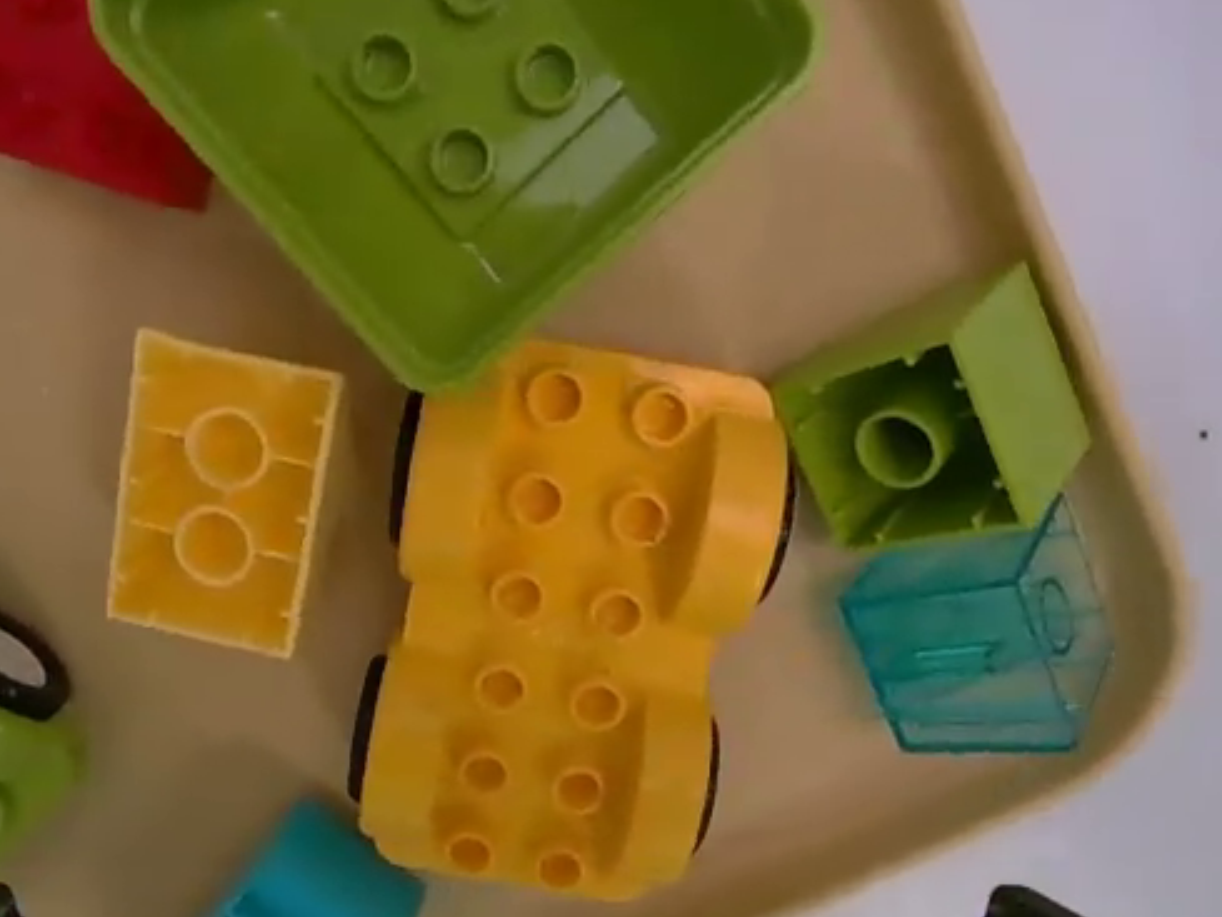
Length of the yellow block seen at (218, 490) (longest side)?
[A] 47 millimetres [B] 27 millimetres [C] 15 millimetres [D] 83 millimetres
A
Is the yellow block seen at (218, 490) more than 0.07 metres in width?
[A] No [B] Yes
A
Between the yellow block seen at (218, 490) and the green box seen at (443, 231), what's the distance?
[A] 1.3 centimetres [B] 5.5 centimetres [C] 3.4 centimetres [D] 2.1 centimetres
B
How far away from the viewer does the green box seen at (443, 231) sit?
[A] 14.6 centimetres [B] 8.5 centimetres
A
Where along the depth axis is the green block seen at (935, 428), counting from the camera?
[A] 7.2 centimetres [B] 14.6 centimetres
B
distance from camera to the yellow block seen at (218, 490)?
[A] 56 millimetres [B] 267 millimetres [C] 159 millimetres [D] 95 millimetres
C
